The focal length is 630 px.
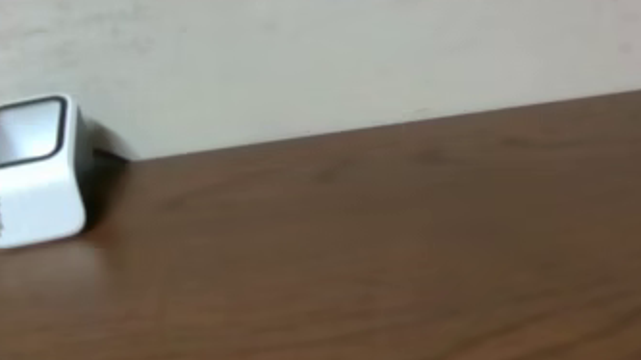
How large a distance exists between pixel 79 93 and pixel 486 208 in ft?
1.249

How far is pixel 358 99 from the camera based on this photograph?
1.931 feet

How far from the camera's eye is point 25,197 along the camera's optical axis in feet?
1.538

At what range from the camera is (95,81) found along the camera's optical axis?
0.575 m

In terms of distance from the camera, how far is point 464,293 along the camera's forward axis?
14.35 inches

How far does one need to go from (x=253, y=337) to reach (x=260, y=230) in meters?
0.119

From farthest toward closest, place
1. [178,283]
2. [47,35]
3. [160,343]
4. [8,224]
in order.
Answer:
[47,35] > [8,224] > [178,283] > [160,343]

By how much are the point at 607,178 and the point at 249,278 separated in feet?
0.879

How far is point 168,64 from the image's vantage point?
57.0 cm

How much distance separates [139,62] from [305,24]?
15.3 cm

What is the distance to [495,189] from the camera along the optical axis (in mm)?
464

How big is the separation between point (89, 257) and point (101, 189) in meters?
0.114

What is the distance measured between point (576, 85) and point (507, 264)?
276 mm

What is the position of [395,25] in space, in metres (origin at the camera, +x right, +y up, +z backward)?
(0.065, 0.134, -0.559)

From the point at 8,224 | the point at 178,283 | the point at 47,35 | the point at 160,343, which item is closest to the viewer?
the point at 160,343

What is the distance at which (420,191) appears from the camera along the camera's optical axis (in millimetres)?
477

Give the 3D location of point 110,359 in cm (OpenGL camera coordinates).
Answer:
(-12.3, -10.5, -35.6)

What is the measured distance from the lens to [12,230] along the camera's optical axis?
480 millimetres

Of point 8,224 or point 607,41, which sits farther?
point 607,41

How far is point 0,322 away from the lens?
0.405 metres

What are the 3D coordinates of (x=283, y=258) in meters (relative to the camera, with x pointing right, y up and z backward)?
(-0.025, -0.054, -0.423)

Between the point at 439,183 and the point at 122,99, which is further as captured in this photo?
the point at 122,99

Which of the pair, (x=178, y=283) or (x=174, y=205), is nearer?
(x=178, y=283)
